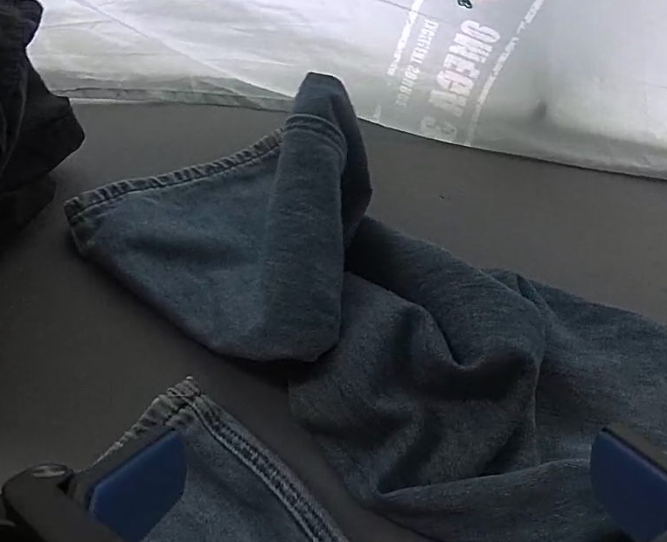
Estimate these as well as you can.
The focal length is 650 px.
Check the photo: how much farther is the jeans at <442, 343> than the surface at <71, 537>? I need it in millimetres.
264 millimetres.
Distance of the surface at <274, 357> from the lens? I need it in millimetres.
357 millimetres.
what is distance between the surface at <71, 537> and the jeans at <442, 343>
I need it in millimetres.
280 millimetres.
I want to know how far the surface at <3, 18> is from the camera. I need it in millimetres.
351 millimetres.
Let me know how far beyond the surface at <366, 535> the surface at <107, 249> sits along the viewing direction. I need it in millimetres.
114 millimetres.
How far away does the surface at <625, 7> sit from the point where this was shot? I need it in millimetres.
406 millimetres.
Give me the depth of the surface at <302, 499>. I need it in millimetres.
322 millimetres.
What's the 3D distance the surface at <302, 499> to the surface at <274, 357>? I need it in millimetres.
80 millimetres.
